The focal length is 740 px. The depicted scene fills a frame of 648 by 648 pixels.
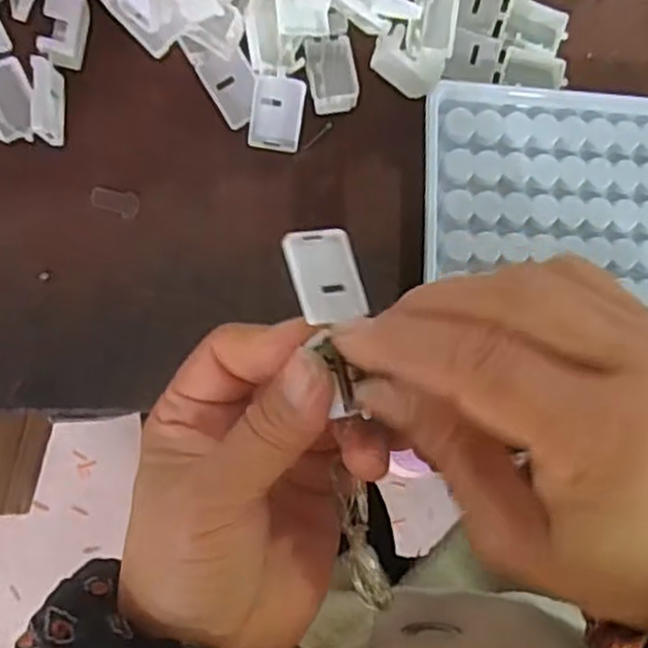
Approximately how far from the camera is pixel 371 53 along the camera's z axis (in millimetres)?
313

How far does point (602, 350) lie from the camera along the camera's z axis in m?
0.17

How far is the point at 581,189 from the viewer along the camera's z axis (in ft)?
0.99

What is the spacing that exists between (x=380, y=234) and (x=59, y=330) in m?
0.13

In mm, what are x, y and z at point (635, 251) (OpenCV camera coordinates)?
(129, -30, 300)

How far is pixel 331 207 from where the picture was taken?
1.034 feet

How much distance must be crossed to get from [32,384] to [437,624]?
0.18 metres

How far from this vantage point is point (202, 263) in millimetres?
313

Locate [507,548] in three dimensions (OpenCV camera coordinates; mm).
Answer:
(50, 61, 192)

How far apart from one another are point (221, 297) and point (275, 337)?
0.299ft

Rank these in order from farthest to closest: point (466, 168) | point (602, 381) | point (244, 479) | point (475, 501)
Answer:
point (466, 168), point (244, 479), point (475, 501), point (602, 381)

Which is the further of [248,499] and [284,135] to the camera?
[284,135]

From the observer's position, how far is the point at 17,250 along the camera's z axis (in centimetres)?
30.6

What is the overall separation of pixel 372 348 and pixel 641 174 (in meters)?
0.17

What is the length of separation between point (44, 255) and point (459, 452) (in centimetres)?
19.0

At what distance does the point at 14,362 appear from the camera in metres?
0.30

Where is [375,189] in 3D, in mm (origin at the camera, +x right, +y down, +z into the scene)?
(23, -54, 316)

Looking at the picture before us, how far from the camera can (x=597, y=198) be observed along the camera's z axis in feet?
0.99

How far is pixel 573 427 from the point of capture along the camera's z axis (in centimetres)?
17.1

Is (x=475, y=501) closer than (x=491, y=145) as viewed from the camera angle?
Yes

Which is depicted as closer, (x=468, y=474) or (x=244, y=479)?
(x=468, y=474)

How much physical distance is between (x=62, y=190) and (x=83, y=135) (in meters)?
0.02

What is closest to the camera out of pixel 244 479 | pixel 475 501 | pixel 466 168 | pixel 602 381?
pixel 602 381
